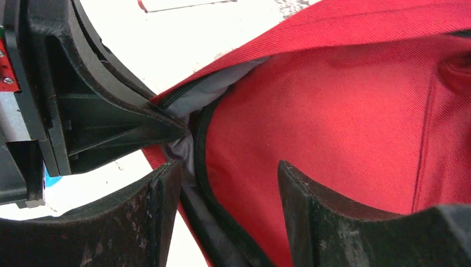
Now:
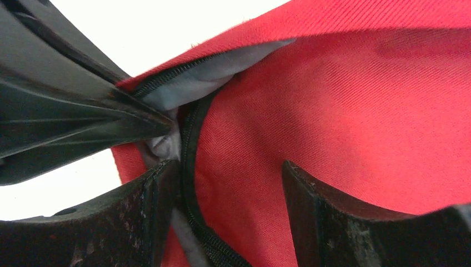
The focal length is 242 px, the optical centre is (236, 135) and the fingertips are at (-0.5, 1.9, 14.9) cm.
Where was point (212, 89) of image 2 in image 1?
[213, 98]
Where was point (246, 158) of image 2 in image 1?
[244, 153]
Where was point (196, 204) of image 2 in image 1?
[210, 191]
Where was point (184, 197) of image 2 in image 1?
[200, 185]
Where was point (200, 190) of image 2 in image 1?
[212, 179]
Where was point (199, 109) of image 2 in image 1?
[206, 114]
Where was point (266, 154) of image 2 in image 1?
[260, 150]
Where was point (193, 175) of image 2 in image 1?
[205, 168]
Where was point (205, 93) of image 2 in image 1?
[208, 102]
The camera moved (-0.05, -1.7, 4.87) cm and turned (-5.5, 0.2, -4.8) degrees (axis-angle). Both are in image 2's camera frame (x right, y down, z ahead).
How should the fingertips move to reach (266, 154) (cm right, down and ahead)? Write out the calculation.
Match in image 1: (260, 150)
Lens distortion: small
Corrected for the turn = (260, 150) rotated by (5.5, -0.2, 4.8) degrees = (259, 129)
Disparity in y = 129 − 154 = -25 px
Pixels from centre = 129 − 135 = -6 px
Depth = (focal length × move down − pixels from centre × move ahead) ÷ disparity = (242 × (-1.7) − (-6) × 4.87) ÷ (-25) = (-411.4 − (-29.22)) ÷ (-25) = -382.18 ÷ (-25) = 15.3 cm
Right of the camera = (x − centre x) × depth ÷ focal length = (266 − 236) × 15.3 ÷ 242 = 1.9 cm
Down from the camera = (y − centre y) × depth ÷ focal length = (154 − 135) × 15.3 ÷ 242 = 1.2 cm
From the fingertips = (right, down, depth) − fingertips = (1.9, 1.2, 15.3) − (-0.5, 1.9, 14.9) = (2.4, -0.7, 0.4) cm
Between the fingers? maybe
